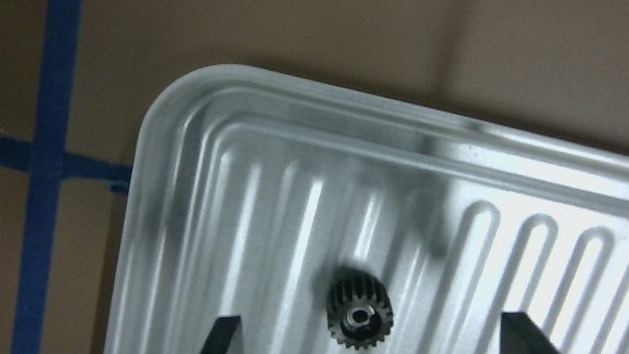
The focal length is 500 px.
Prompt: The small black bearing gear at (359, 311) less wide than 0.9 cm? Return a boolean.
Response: false

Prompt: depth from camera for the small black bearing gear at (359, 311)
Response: 16.4 cm

